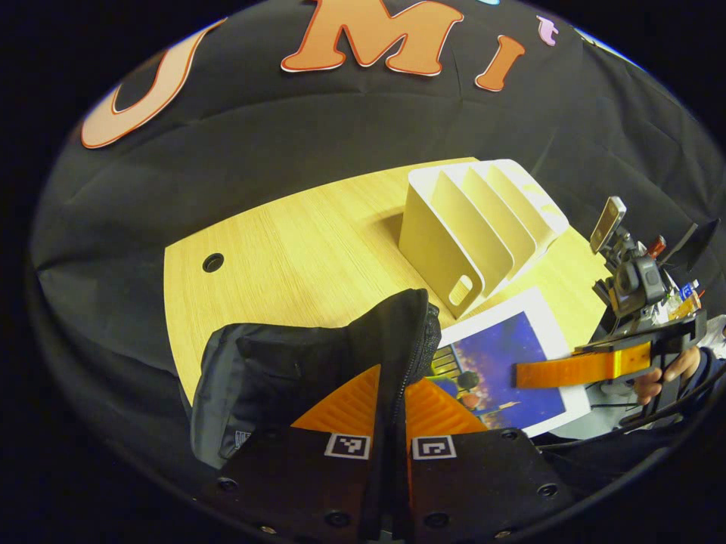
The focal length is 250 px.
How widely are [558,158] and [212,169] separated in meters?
1.166

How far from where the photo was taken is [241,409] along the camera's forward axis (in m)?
0.243

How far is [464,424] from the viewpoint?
7.3cm

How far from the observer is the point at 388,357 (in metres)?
0.130

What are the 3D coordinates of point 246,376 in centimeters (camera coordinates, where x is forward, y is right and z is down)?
(28.3, -16.9, 16.4)

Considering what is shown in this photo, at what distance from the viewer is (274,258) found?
19.52 inches

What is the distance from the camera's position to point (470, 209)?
1.216ft

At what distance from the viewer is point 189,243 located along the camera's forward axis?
1.694ft

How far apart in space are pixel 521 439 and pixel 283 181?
66.0 cm

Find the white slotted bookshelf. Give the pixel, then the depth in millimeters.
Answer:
[473, 226], 381 millimeters

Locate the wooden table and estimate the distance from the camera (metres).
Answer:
(284,249), 0.510 metres

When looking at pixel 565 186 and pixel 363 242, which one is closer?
pixel 363 242

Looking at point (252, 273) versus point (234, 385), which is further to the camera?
point (252, 273)

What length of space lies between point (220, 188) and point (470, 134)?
797 millimetres

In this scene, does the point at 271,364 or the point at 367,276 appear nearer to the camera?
the point at 271,364

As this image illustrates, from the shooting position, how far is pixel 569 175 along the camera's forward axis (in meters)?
0.697

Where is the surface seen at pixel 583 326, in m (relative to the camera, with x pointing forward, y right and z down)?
(0.399, 0.543, 0.154)

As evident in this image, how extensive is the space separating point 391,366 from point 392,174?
71.0cm

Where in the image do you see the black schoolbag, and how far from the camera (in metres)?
[284, 363], 0.311 metres

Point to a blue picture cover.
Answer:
(504, 363)

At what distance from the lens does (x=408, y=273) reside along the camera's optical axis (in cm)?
48.4
